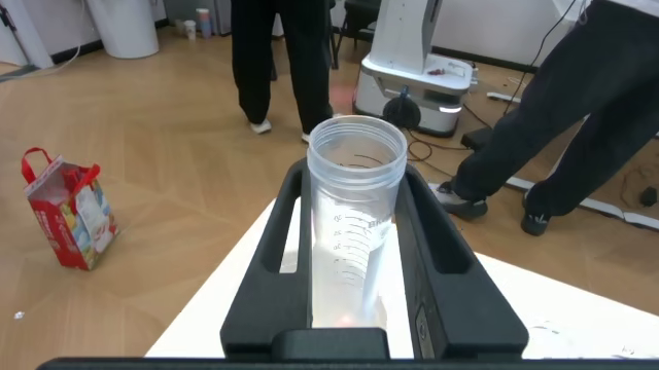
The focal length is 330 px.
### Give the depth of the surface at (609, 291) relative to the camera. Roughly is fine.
1.1 metres

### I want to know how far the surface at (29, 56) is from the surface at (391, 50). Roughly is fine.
2.2 metres

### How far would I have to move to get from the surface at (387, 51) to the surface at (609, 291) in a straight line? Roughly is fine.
1.4 metres

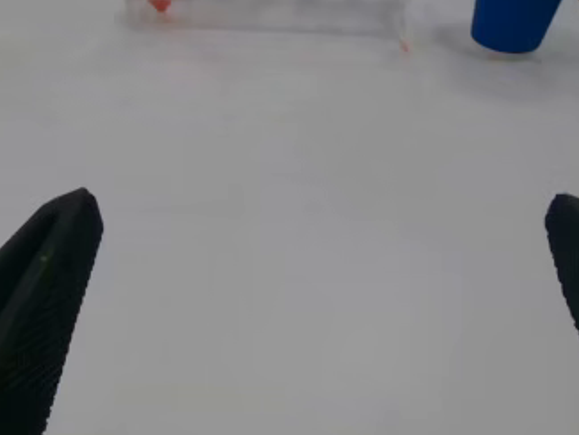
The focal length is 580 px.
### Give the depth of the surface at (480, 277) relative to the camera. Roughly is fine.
0.3 metres

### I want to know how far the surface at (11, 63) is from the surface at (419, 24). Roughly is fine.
0.4 metres

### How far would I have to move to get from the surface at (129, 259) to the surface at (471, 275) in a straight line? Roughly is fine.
0.2 metres

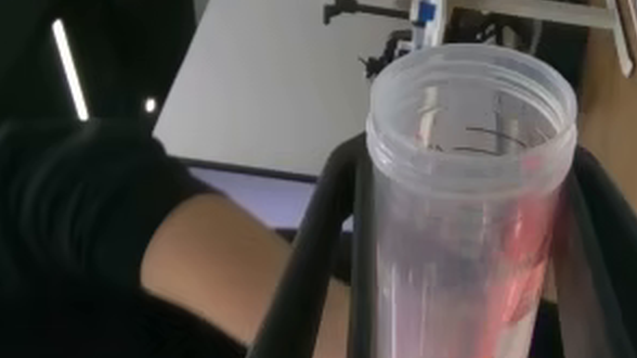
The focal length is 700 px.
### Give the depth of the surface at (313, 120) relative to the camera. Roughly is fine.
3.9 metres

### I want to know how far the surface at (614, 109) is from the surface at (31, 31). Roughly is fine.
3.9 metres

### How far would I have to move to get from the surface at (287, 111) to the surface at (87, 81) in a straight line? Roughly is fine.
2.1 metres

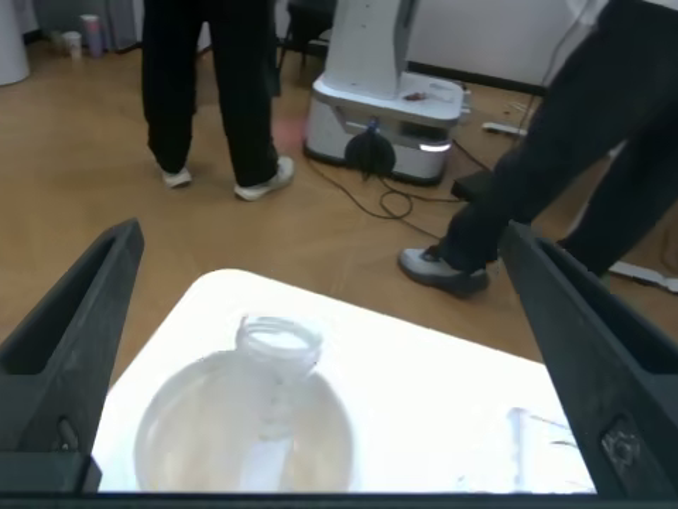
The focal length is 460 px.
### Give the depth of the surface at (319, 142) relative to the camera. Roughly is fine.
1.8 metres

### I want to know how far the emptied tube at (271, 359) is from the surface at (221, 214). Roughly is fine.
1.4 metres

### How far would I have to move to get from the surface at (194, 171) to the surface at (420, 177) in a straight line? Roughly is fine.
0.9 metres

